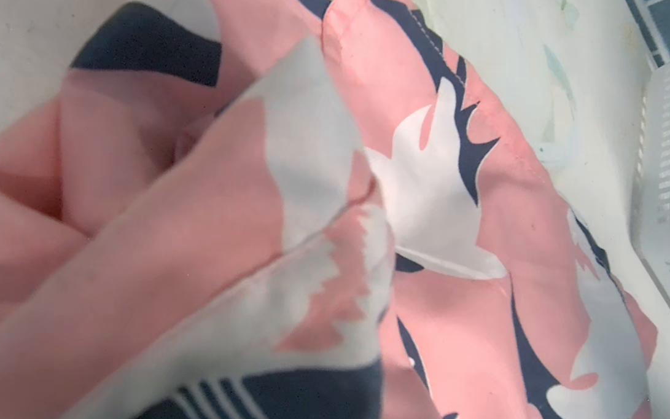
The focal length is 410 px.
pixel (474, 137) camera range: 8.3 in
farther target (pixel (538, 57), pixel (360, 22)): Pixel (538, 57)
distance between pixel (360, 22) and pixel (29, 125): 4.7 in
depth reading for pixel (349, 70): 5.7 in
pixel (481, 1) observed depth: 9.7 in
